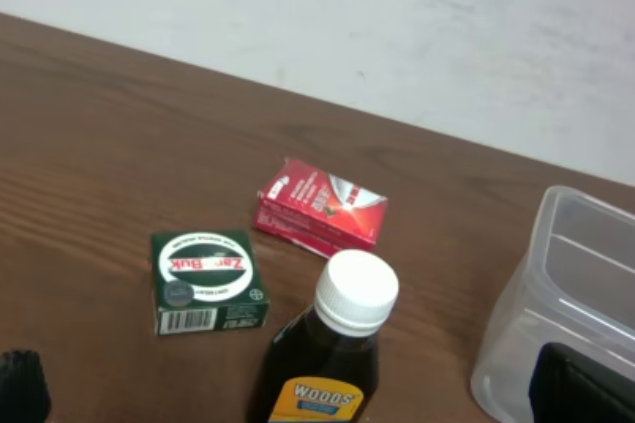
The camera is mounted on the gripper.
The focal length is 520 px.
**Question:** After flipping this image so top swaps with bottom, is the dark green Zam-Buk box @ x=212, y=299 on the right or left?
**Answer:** left

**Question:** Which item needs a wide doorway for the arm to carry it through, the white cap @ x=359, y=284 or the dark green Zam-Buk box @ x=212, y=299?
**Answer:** the dark green Zam-Buk box

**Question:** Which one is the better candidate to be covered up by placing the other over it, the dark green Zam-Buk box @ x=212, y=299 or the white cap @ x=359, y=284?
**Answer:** the white cap

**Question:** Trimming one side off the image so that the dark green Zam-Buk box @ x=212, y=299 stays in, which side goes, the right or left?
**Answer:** right

